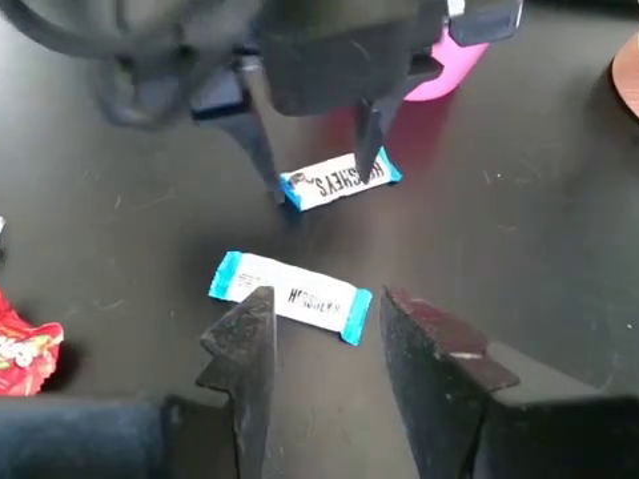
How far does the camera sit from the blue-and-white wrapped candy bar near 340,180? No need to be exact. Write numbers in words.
thirty centimetres
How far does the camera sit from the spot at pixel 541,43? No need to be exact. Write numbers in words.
forty-one centimetres
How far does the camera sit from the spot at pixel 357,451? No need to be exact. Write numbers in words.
twenty-three centimetres
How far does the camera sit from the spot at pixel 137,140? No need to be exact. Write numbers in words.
thirty centimetres
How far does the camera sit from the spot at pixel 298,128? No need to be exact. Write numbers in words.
thirty-three centimetres
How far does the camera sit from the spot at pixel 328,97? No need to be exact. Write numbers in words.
fourteen centimetres
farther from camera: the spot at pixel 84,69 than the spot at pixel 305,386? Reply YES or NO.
YES
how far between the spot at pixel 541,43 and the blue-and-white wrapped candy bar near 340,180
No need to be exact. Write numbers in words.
twenty-six centimetres
